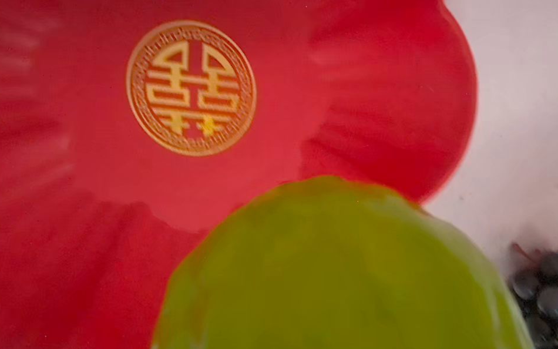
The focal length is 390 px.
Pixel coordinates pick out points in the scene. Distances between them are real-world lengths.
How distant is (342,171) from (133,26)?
0.118 meters

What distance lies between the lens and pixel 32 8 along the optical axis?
18.8 cm

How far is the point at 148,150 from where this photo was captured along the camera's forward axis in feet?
0.680

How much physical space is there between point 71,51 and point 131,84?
26 mm

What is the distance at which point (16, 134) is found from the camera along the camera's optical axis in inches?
7.52

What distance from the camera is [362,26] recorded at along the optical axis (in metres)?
0.192

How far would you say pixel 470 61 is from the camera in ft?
0.551

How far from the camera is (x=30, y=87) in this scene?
0.194m

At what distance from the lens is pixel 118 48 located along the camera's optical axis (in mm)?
198

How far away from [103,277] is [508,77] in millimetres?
243

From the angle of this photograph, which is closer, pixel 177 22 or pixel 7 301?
pixel 7 301

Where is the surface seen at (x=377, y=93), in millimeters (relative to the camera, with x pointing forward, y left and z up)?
(197, -51, 39)

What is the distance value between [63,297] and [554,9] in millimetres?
299

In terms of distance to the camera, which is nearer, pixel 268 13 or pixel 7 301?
pixel 7 301

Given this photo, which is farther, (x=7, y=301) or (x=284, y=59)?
(x=284, y=59)

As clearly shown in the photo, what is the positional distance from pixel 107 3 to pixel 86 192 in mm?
82

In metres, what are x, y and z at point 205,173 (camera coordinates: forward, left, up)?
(0.212, 0.036, 0.000)

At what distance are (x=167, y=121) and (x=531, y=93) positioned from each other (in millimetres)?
215

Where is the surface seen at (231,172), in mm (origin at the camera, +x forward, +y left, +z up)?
(213, 23, 1)

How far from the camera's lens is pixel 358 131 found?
206 mm

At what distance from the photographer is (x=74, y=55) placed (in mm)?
196
